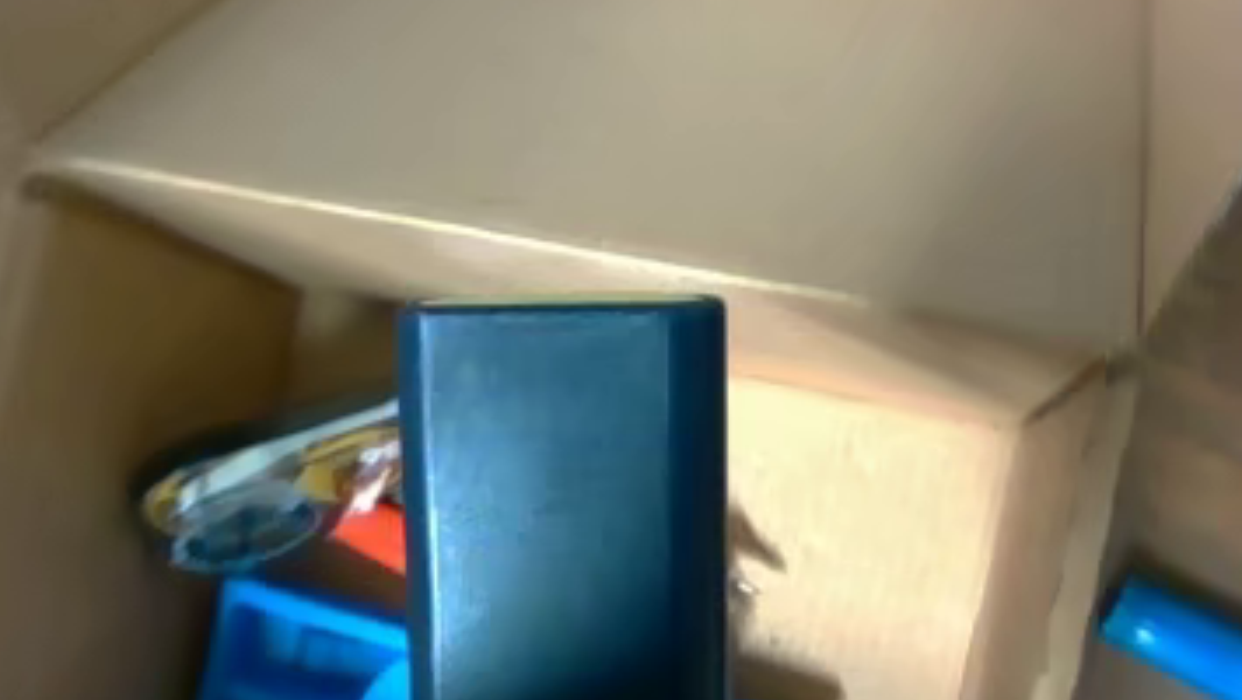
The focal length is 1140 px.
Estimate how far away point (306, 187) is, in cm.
19.0
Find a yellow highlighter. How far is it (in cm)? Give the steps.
Location: (568, 390)
Edges: (412, 671), (727, 666)
Apparent span = sqrt((727 - 412)**2 + (671 - 666)**2) = 315 px
Real span ~ 2.3 cm
Distance from the camera = focal length * real span / apparent span = 1140 * 2.3 / 315 = 8.3 cm
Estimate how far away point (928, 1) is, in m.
0.232
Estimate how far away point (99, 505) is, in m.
0.241
